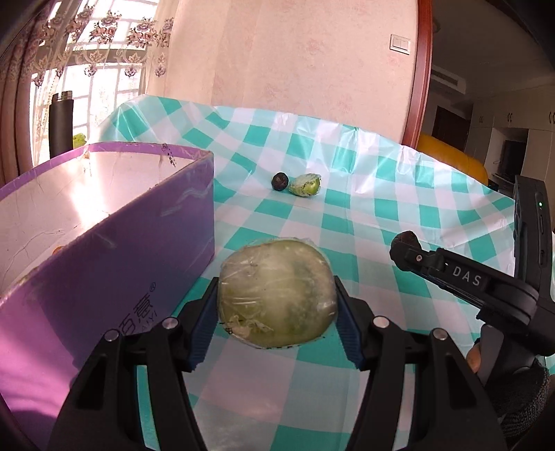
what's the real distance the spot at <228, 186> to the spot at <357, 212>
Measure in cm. 26.7 cm
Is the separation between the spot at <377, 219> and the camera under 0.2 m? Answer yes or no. no
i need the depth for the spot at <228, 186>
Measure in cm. 41.2 cm
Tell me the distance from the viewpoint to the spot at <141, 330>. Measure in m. 0.117 m
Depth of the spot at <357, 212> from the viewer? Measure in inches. 16.6 in
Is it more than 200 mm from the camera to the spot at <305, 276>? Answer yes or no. no
